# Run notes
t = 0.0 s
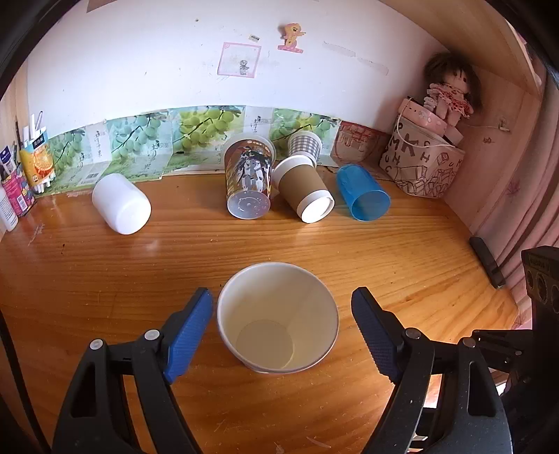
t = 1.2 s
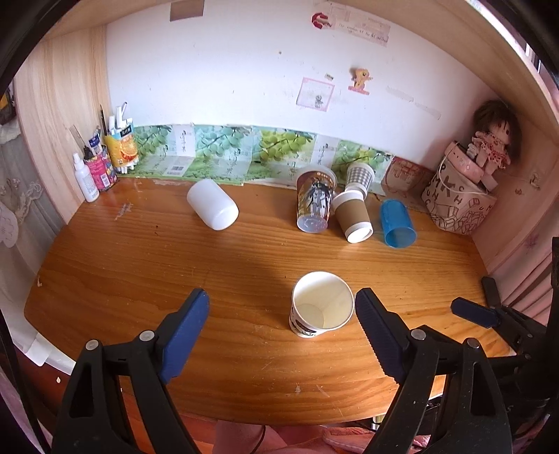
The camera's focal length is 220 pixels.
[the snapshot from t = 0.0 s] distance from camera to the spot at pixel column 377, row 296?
Approx. 23.2 centimeters.

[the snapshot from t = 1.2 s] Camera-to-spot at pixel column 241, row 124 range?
Approx. 45.4 centimeters.

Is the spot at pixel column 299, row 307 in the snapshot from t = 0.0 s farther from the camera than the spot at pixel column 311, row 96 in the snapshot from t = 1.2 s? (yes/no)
No.

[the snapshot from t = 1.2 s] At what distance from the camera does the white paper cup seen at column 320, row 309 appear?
Approx. 29.2 centimeters.

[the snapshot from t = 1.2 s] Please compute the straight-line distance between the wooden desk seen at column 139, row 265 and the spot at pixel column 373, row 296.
Approx. 34.8 centimeters.

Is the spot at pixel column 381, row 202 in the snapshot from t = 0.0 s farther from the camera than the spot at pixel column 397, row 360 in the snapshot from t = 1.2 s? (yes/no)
Yes.

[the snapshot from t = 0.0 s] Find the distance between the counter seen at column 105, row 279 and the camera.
Approx. 17.9 centimeters.

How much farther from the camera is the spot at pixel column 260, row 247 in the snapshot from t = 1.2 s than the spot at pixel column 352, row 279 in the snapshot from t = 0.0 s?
11.4 centimeters.

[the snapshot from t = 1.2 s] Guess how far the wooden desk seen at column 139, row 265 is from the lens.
Approx. 30.0 centimeters.

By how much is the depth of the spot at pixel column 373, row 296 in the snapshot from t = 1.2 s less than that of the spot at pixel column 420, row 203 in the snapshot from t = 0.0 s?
33.1 centimeters.

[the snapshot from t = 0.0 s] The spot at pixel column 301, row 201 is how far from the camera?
Approx. 27.3 centimeters.

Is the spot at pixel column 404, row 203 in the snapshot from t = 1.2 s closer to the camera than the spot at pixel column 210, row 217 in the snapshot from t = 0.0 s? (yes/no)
No.

